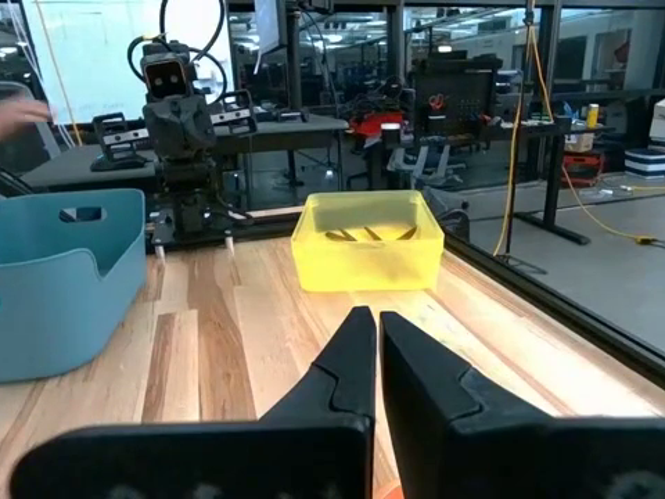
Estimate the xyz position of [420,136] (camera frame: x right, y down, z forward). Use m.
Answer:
(0.472, -0.605, 2.393)

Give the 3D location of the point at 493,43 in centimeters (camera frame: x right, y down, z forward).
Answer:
(139.9, -178.2, 383.3)

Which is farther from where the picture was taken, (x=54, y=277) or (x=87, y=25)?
(x=87, y=25)

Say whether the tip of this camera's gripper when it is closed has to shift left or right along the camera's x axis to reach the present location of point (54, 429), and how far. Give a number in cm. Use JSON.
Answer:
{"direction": "left", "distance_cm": 23.0}

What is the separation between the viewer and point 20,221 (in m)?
0.581

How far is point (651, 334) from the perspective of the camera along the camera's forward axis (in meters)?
1.971

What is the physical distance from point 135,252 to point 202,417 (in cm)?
25.4

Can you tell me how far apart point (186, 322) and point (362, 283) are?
0.210 meters

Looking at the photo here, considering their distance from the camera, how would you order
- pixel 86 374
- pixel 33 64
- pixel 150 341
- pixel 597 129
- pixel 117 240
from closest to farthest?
pixel 86 374, pixel 150 341, pixel 117 240, pixel 33 64, pixel 597 129

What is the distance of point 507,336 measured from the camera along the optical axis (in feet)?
1.470

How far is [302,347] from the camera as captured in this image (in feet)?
1.467

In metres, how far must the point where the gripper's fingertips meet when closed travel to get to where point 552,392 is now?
0.322

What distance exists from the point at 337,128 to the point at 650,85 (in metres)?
5.149

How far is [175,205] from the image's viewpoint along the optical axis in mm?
719

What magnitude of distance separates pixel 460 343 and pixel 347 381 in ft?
1.311

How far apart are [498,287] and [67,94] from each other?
9.316 feet

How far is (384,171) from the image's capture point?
3.299 metres

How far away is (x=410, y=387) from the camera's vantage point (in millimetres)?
76

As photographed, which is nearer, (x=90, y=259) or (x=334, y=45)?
(x=90, y=259)

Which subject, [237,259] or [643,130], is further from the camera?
[643,130]

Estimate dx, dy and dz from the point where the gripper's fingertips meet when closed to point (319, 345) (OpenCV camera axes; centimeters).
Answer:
(-2.6, 7.7, 34.0)

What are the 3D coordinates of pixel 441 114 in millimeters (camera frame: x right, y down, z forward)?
(573, -710, 2345)

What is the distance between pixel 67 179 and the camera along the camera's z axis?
1.006m

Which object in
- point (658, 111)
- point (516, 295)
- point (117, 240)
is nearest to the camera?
point (516, 295)

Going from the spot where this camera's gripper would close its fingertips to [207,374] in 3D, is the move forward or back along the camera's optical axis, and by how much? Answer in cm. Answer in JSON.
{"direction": "forward", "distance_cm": 30.3}

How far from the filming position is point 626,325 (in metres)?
2.066

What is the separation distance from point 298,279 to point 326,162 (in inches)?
124.79
